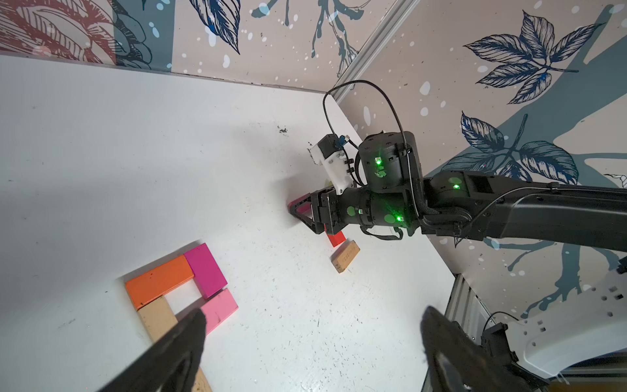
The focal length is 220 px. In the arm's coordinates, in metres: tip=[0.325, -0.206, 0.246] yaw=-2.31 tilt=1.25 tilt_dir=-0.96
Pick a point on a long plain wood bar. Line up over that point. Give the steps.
Long plain wood bar: pixel (154, 316)
Where the gripper would land: (195, 364)
Error right in the picture ≈ -0.055 m
Error up in the picture ≈ 0.035 m
Picture right, in the arm's axes = (cos(yaw), sin(yaw)) = (cos(-2.31), sin(-2.31)) = (-0.674, -0.739)
Picture up, in the arm's axes = (-sin(yaw), cos(yaw)) = (0.739, -0.674)
Move = error right × picture right + error up × picture up = -0.055 × (-0.674, -0.739) + 0.035 × (0.739, -0.674) = (0.063, 0.017) m
Goal = tip + move = (0.325, -0.206) + (0.063, 0.017) = (0.388, -0.189) m
Distance to move = √(0.063² + 0.017²) = 0.065 m
Lined up already (within 0.02 m)? 0.065 ≥ 0.02, so no
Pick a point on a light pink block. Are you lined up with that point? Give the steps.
Light pink block: pixel (222, 305)
Where the gripper would land: (195, 364)
Error right in the picture ≈ 0.010 m
Error up in the picture ≈ 0.054 m
Picture right, in the arm's axes = (cos(yaw), sin(yaw)) = (cos(-2.31), sin(-2.31)) = (-0.674, -0.739)
Picture up, in the arm's axes = (-sin(yaw), cos(yaw)) = (0.739, -0.674)
Move = error right × picture right + error up × picture up = 0.010 × (-0.674, -0.739) + 0.054 × (0.739, -0.674) = (0.033, -0.044) m
Goal = tip + move = (0.325, -0.206) + (0.033, -0.044) = (0.358, -0.250) m
Distance to move = √(0.033² + (-0.044)²) = 0.055 m
Lined up (within 0.02 m)? 0.055 ≥ 0.02, so no
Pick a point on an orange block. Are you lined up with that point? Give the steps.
Orange block: pixel (159, 280)
Where the gripper would land: (195, 364)
Error right in the picture ≈ -0.064 m
Error up in the picture ≈ 0.067 m
Picture right, in the arm's axes = (cos(yaw), sin(yaw)) = (cos(-2.31), sin(-2.31)) = (-0.674, -0.739)
Picture up, in the arm's axes = (-sin(yaw), cos(yaw)) = (0.739, -0.674)
Move = error right × picture right + error up × picture up = -0.064 × (-0.674, -0.739) + 0.067 × (0.739, -0.674) = (0.093, 0.002) m
Goal = tip + move = (0.325, -0.206) + (0.093, 0.002) = (0.418, -0.204) m
Distance to move = √(0.093² + 0.002²) = 0.093 m
Lined up (within 0.02 m)? 0.093 ≥ 0.02, so no
